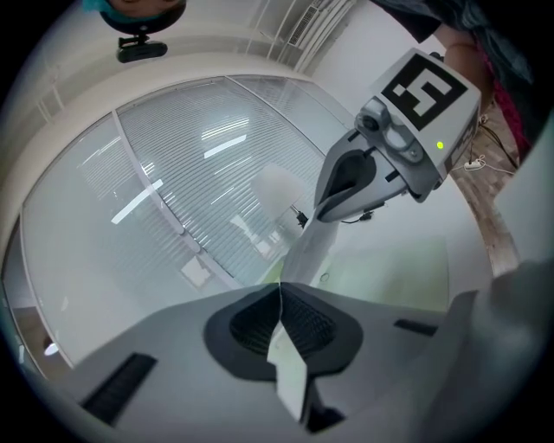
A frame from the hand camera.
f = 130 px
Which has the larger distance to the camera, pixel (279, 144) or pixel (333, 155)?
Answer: Between pixel (279, 144) and pixel (333, 155), the more distant from the lens is pixel (279, 144).
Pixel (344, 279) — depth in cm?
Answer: Pixel (344, 279) appears at a camera distance of 23.3 cm.
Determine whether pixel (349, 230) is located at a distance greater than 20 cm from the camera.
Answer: yes
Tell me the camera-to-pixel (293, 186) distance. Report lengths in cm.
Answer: The camera is separated from pixel (293, 186) by 39.4 cm.
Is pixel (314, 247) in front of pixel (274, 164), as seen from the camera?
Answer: yes
